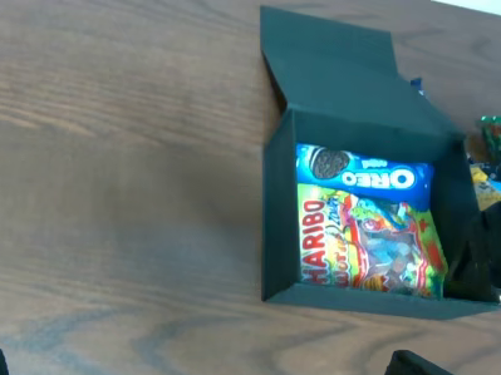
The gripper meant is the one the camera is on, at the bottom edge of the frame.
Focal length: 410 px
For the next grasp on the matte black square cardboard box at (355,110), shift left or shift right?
Right.
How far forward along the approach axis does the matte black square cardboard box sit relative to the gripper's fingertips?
37.8 cm.
